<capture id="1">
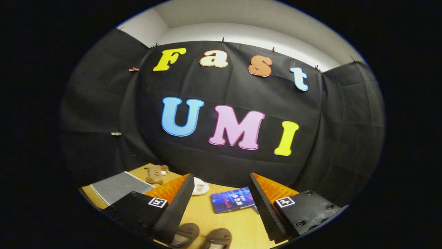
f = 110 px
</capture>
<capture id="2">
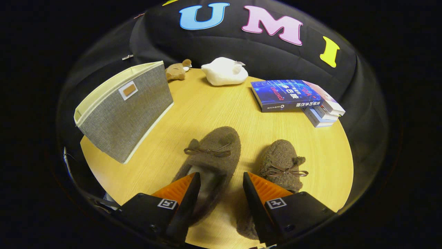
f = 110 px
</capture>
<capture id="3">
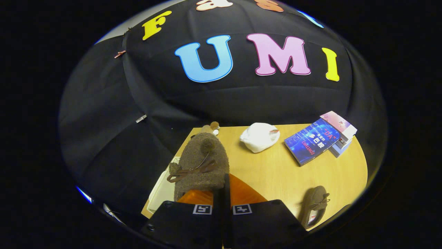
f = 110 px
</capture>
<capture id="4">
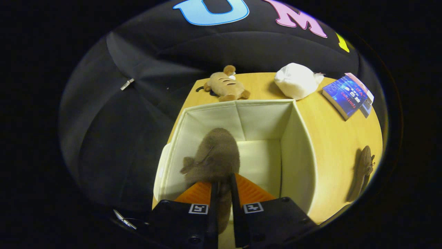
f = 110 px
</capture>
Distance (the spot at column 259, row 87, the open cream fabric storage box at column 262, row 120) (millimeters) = 288
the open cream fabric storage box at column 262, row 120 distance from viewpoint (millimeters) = 208
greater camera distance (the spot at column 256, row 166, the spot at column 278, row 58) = spot at column 278, row 58
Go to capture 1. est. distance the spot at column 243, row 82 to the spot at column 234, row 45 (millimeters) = 484
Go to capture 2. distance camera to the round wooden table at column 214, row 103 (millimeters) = 365
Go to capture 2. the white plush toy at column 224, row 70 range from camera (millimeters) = 378
